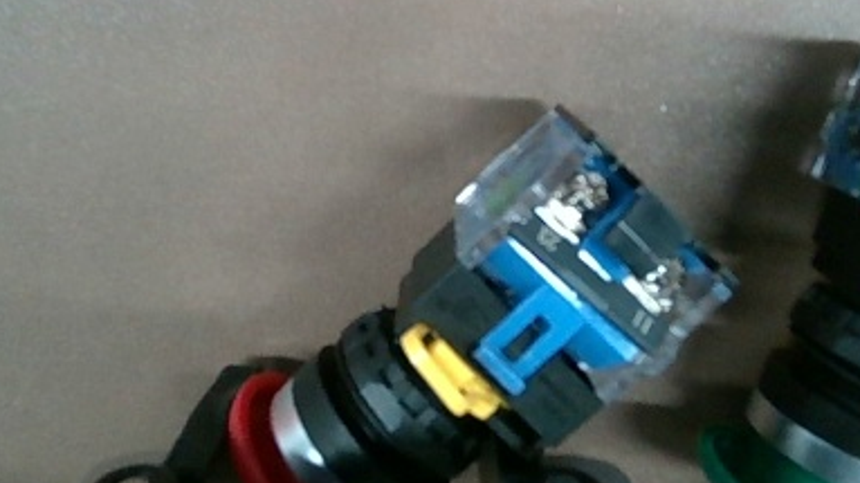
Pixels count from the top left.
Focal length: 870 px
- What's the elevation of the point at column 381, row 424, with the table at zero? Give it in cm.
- 3.4 centimeters
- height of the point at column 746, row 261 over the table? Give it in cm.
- 0.0 centimeters
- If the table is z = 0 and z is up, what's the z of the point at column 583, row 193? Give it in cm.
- 3.4 centimeters
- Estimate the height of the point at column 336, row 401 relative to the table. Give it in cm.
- 3.1 centimeters
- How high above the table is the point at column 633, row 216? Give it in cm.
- 3.7 centimeters
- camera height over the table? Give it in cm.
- 14.7 centimeters
